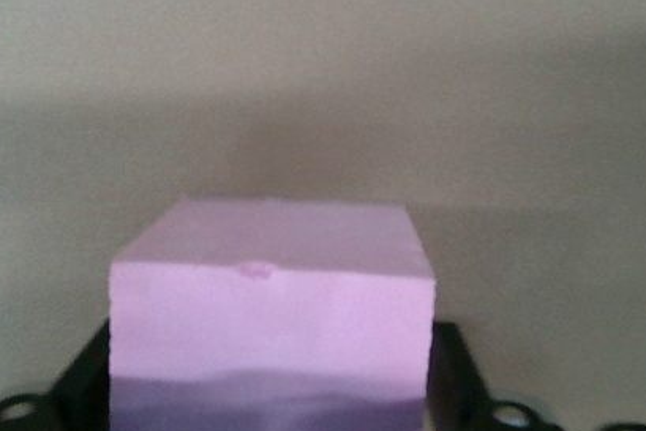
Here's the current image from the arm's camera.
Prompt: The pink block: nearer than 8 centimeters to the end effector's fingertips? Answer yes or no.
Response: Yes.

